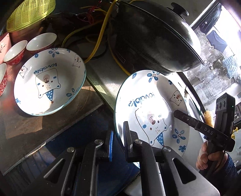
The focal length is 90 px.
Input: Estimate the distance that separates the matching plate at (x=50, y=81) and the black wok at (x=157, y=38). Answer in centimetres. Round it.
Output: It comes to 25 centimetres.
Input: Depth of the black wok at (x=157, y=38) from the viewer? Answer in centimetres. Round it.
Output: 14 centimetres, roughly.
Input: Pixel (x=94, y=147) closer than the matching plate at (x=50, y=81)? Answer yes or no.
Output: yes
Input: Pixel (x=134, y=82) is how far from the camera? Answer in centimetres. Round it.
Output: 15 centimetres or so.
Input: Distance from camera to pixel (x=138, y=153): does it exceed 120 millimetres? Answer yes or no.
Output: no
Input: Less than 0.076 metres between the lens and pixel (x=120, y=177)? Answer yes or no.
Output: no
